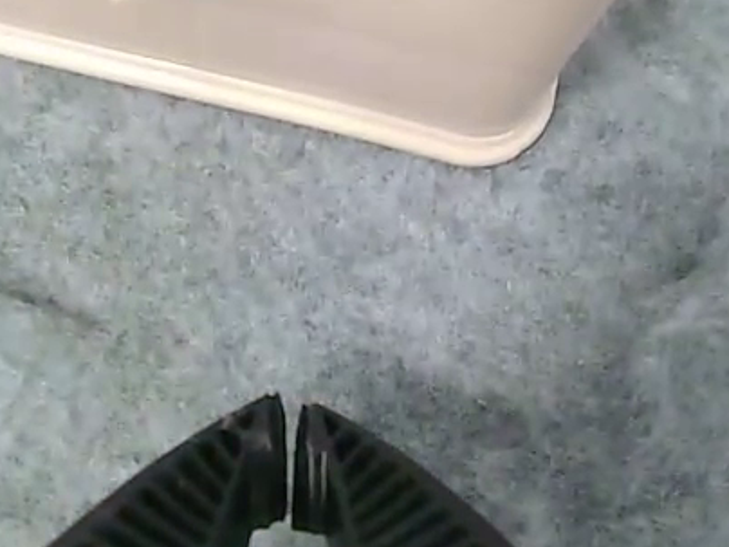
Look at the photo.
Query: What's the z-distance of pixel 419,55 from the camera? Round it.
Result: 14 cm
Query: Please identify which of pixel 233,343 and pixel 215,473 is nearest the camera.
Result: pixel 215,473
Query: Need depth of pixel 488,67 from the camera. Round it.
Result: 14 cm
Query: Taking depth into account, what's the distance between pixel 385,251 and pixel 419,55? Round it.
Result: 4 cm
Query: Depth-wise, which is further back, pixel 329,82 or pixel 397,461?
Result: pixel 329,82
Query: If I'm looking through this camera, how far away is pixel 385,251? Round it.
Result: 17 cm
